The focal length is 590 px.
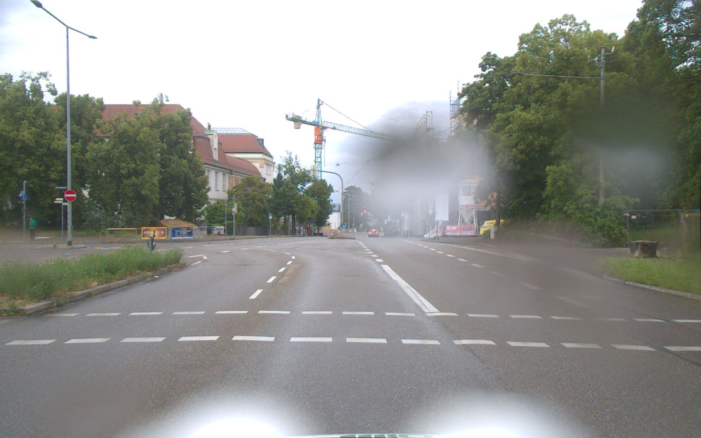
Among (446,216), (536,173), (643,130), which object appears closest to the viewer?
(643,130)

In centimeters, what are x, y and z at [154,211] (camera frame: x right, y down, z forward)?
(-1994, -36, 5827)

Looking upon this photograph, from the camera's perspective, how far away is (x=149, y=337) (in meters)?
7.64

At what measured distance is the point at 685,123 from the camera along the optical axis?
1969cm

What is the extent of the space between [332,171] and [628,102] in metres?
25.8

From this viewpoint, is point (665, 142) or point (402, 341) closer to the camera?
point (402, 341)

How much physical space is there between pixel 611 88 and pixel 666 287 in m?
26.5

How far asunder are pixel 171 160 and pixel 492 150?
33.7 metres

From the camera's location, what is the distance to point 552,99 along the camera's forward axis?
37.3 m

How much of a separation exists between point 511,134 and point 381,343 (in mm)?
36053

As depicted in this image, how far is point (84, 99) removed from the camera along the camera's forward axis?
55.9 m

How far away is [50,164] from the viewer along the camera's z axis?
4892 centimetres

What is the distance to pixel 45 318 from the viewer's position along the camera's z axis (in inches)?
402

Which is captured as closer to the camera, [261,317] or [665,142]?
[261,317]

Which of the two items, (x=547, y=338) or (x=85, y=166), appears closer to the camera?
(x=547, y=338)

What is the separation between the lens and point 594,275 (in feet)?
58.9

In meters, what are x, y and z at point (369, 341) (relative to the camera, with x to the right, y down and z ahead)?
(0.17, 1.53, 7.55)

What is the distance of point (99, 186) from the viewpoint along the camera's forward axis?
57.6m

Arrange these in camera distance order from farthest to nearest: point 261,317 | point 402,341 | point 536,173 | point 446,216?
point 446,216 > point 536,173 > point 261,317 > point 402,341

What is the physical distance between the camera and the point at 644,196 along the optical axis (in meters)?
41.1

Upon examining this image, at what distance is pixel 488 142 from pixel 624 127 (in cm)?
852

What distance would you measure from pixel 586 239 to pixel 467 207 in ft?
122

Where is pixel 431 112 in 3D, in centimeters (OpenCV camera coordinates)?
(963, -1250, 7547)
